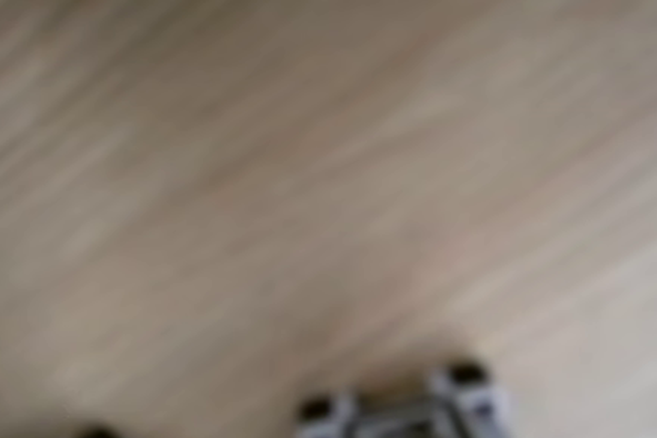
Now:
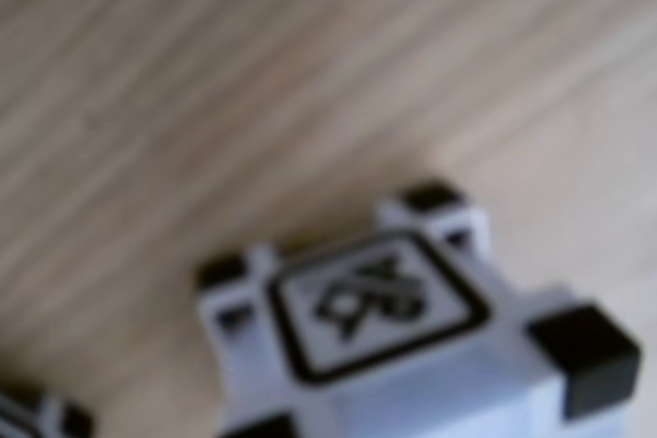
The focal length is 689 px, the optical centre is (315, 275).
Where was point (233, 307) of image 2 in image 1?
moved
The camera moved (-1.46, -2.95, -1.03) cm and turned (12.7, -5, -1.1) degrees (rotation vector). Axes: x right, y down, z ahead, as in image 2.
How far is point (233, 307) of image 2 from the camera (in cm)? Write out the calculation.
In image 1: it moved, so can't triangulate
Depth ≈ 11.9 cm
